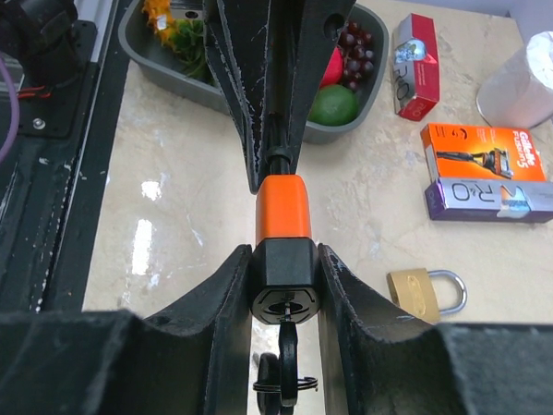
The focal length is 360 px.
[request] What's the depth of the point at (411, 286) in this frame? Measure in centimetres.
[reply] roughly 44.1 cm
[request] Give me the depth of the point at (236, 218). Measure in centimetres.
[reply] roughly 46.3 cm
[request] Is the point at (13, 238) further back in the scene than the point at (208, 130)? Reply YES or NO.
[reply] NO
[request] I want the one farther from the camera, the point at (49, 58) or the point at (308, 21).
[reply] the point at (49, 58)
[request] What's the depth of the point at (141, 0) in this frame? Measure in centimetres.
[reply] roughly 50.2 cm
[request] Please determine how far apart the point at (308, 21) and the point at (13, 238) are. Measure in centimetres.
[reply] roughly 43.1 cm
